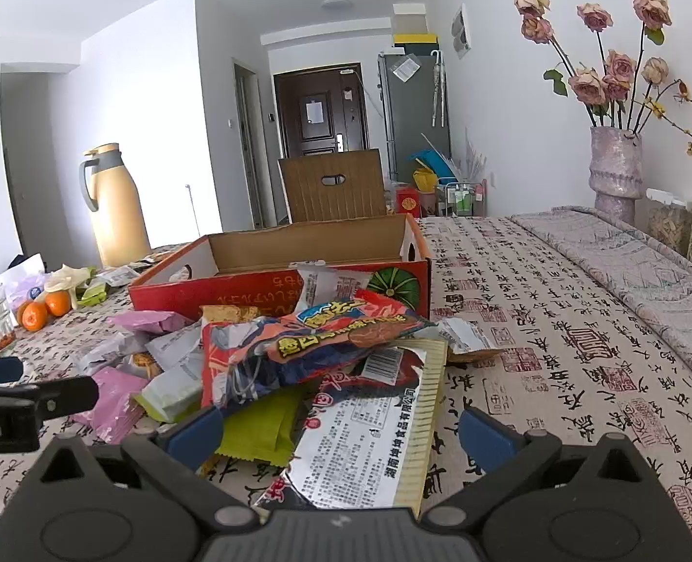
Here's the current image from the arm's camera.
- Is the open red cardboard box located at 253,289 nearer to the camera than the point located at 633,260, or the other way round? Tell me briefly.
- The open red cardboard box.
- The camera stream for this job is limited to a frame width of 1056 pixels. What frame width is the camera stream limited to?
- 1056 pixels
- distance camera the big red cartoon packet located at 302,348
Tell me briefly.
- Its depth is about 204 mm.
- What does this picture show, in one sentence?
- A gripper faces a pile of colourful snack packets in front of an open red box on a cloth-covered table, with a jug, a vase of flowers and a dark door beyond.
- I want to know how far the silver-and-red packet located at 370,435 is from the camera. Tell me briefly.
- About 179 mm from the camera.
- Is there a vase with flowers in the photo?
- Yes, a vase of pink flowers stands on the right.
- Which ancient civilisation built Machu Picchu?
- Machu Picchu was built by the Inca.
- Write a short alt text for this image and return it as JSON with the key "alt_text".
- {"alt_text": "Snack packets heaped beside an open box on a patterned tablecloth, seen from behind a black gripper"}
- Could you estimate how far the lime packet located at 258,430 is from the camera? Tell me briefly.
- Roughly 199 mm.
